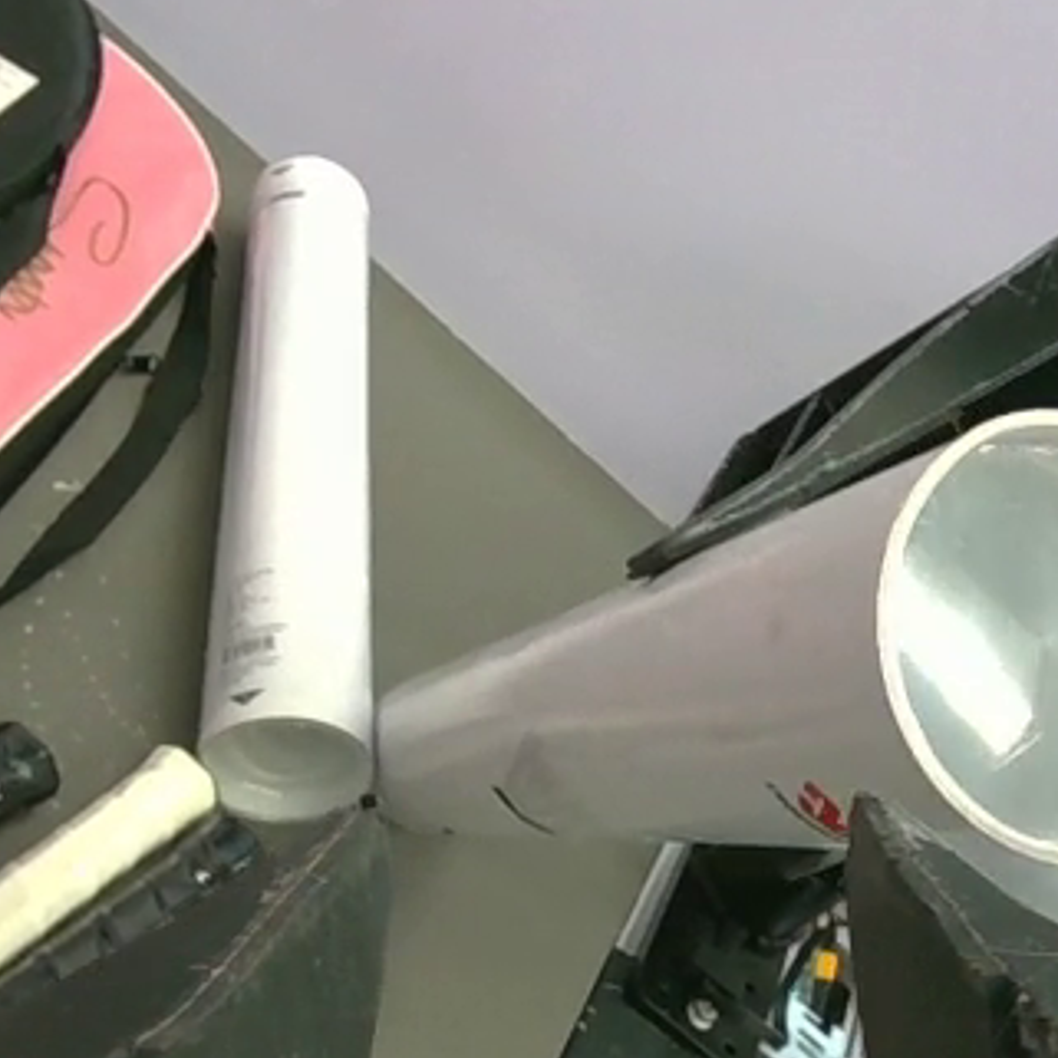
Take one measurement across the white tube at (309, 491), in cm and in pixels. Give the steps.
Real span ≈ 6.1 cm
Edge pixels: (225, 491), (367, 491)
Span in the image = 367 − 225 = 142 px
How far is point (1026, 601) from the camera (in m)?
0.21
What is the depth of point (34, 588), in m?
0.50
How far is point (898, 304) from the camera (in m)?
0.77
